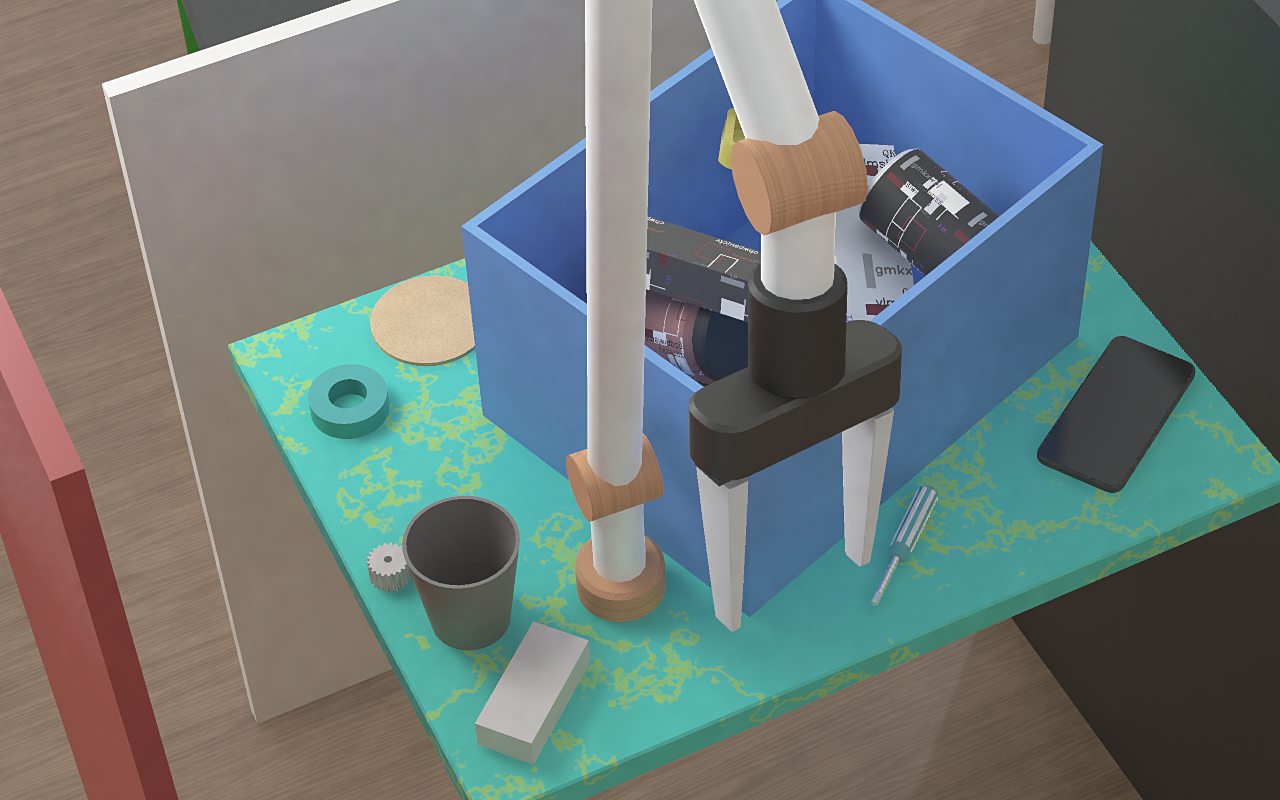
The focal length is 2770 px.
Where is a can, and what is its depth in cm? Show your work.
Position in the image: (922, 210)
Opposite edges: (878, 174), (962, 245)
Span in the image = √((962 - 878)² + (245 - 174)²) = 110 px
Real span ≈ 8.9 cm
Distance from the camera = focal length · real span / span in the image = 2770 · 8.9 / 110 = 224.1 cm
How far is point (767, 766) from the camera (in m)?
3.05
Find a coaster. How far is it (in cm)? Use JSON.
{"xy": [424, 321], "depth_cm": 233.8}
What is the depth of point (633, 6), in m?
1.61
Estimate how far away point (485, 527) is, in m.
2.11
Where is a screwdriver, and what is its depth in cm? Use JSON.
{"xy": [907, 534], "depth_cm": 215.6}
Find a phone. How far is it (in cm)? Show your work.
Position in the image: (1116, 414)
Opposite edges: (1078, 389), (1154, 437)
Span in the image = √((1154 - 1078)² + (437 - 389)²) = 90 px
Real span ≈ 7.5 cm
Distance from the camera = focal length · real span / span in the image = 2770 · 7.5 / 90 = 230.8 cm
